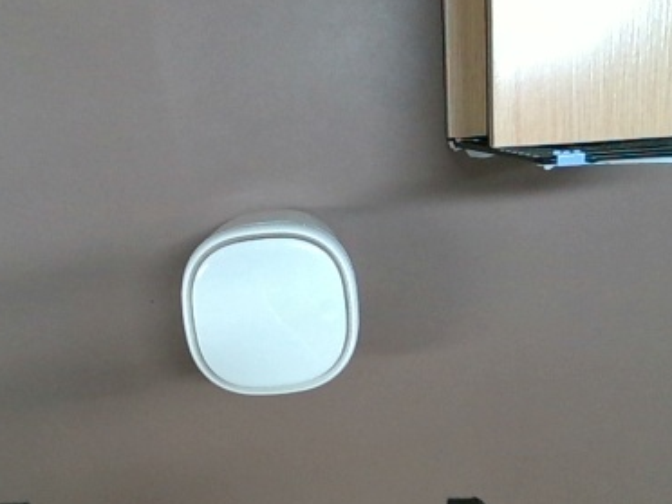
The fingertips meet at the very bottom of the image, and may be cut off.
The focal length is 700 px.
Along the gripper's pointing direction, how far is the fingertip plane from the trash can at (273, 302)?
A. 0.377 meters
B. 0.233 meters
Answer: A
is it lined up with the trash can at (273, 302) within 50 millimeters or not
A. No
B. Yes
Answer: B
